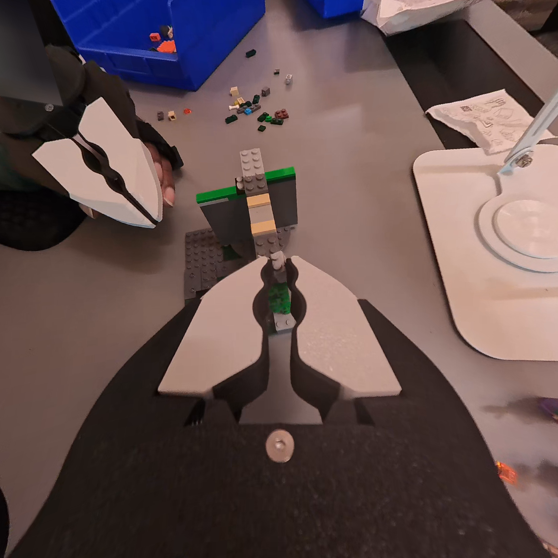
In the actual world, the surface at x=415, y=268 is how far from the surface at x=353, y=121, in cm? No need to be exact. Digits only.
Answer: 22
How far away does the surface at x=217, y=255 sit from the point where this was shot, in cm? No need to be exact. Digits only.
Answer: 25
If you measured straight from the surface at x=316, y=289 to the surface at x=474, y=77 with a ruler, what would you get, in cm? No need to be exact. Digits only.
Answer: 44
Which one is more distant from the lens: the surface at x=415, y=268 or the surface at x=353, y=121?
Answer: surface at x=353, y=121
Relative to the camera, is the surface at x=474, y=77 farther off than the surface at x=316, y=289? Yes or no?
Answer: yes
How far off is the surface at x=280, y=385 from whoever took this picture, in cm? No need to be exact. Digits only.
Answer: 20
